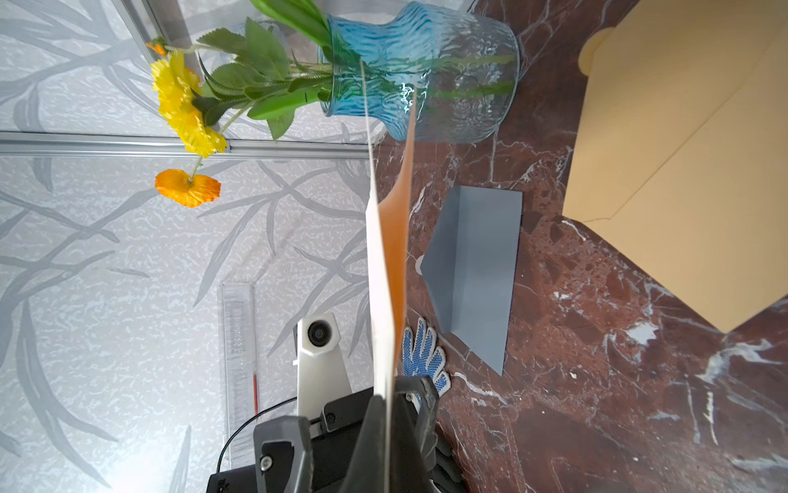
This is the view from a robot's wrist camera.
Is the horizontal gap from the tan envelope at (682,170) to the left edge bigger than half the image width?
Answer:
Yes.
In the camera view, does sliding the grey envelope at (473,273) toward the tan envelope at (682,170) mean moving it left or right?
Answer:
Right.
